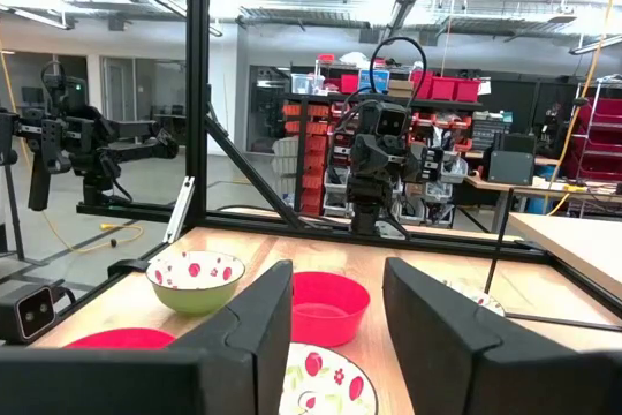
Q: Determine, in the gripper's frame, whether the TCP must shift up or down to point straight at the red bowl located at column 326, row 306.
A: down
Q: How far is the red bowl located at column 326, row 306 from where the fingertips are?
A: roughly 405 millimetres
